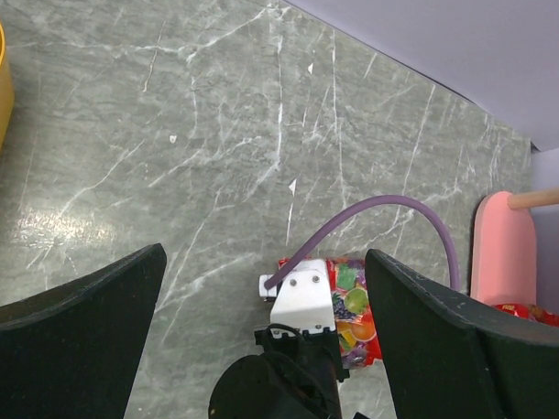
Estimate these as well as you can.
depth at the surface at column 58, row 35:
40.4 cm
depth at the surface at column 350, row 287:
47.5 cm
depth at the surface at column 487, row 301:
64.0 cm
depth at the surface at column 125, row 394:
11.3 cm
depth at the surface at column 467, row 231:
68.4 cm
